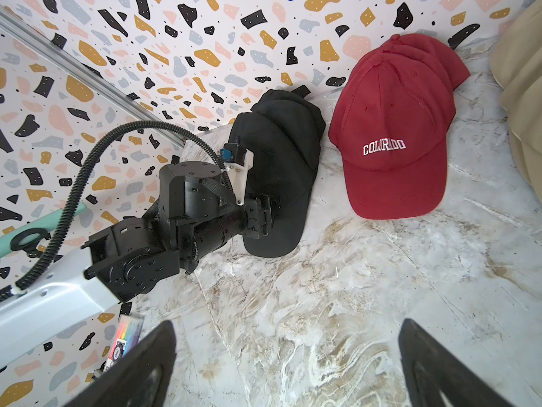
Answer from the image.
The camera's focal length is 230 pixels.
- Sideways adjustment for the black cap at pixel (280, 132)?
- 0.7 inches left
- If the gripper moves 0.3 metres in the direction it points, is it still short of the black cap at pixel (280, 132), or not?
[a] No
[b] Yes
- b
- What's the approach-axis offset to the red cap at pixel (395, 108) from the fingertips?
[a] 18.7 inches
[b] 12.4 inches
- b
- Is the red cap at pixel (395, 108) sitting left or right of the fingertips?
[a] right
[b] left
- a
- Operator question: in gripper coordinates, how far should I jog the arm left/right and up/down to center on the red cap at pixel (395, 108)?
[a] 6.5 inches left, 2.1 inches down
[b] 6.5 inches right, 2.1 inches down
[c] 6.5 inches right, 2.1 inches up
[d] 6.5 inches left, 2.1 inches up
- c
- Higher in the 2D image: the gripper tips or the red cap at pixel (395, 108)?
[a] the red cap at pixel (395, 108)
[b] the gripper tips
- a
